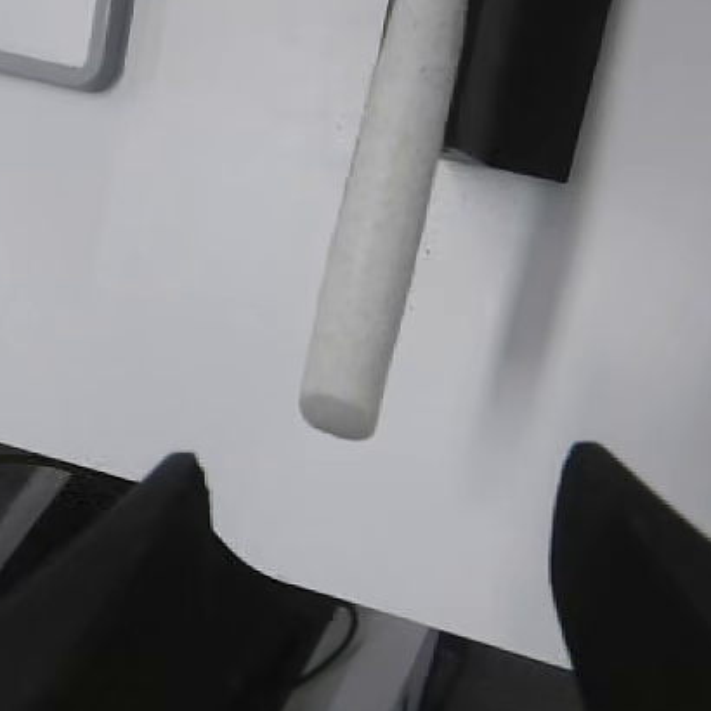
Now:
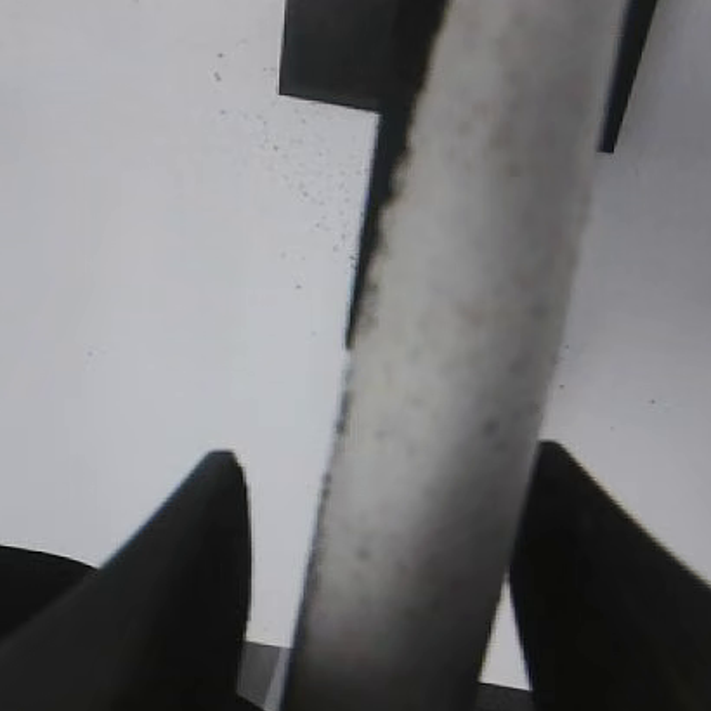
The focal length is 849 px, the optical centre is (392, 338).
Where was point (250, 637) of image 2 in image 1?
[290, 575]
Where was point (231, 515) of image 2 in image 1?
on the gripper
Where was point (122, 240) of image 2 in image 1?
[251, 233]
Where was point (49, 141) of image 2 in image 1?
[219, 167]
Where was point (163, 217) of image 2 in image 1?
[279, 218]
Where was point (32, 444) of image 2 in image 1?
[161, 386]
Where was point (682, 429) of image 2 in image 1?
[622, 394]
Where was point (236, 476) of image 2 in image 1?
on the gripper
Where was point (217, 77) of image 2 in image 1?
[326, 130]
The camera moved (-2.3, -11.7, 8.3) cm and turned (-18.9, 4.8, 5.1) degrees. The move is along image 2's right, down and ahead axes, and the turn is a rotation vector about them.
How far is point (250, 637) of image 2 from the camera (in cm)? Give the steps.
In image 1: (290, 575)
Lens distortion: small
With the camera's turn undone = (290, 575) rotated by (18.9, -4.8, -5.1) degrees = (230, 301)
Shift in y = 301 - 637 = -336 px
Pixels from centre = 301 - 338 = -37 px
Depth = (focal length · move down - pixels from centre · move ahead) / shift = (849 · (-11.7) - (-37) · 8.3) / (-336) = (-9933.3 - (-307.1)) / (-336) = -9626.2 / (-336) = 28.6 cm
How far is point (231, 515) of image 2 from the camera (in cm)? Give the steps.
In image 1: it moves with the camera, so can't triangulate
Estimated depth ≈ 10.3 cm
